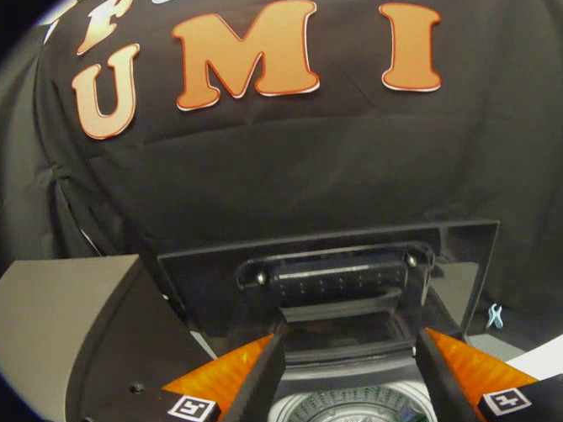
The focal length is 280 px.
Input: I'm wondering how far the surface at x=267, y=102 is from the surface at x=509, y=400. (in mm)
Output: 736 mm
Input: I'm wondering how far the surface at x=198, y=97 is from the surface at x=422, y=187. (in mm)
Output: 685 mm
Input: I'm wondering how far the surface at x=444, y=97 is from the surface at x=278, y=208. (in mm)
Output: 584 mm
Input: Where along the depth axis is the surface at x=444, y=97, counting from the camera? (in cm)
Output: 57.1 cm
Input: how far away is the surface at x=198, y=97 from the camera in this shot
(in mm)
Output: 670 mm
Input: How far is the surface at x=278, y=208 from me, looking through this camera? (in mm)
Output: 801 mm
